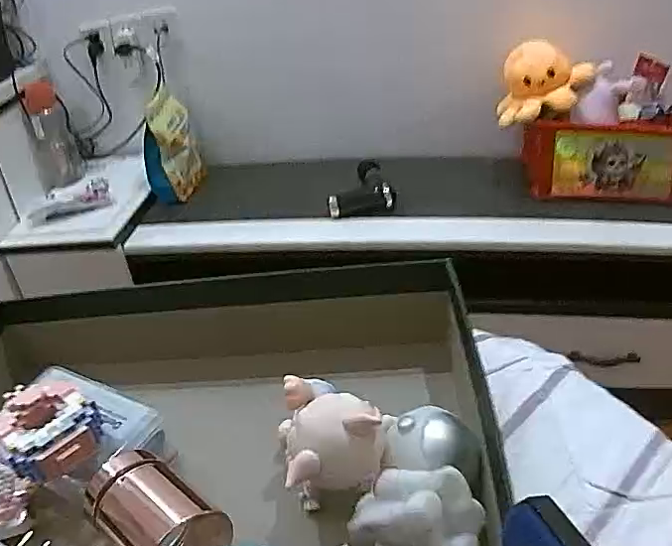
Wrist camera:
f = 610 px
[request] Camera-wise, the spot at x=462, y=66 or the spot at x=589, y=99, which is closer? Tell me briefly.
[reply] Closer: the spot at x=589, y=99
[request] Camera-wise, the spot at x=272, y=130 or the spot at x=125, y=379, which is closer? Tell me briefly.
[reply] Closer: the spot at x=125, y=379
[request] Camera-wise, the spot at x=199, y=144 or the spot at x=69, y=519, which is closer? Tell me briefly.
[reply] Closer: the spot at x=69, y=519
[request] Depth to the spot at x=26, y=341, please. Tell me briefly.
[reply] Somewhere near 34.6cm.
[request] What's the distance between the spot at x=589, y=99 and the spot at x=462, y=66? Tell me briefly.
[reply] Roughly 29.8cm.
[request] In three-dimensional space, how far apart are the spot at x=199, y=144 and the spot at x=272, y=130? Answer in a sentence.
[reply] It's about 18.3cm.
